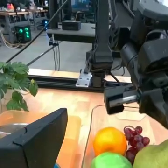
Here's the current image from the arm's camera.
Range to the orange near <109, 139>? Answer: 29.6 centimeters, roughly.
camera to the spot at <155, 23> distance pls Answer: That's 22.7 centimeters.
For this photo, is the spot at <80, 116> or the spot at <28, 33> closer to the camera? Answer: The spot at <80, 116> is closest.
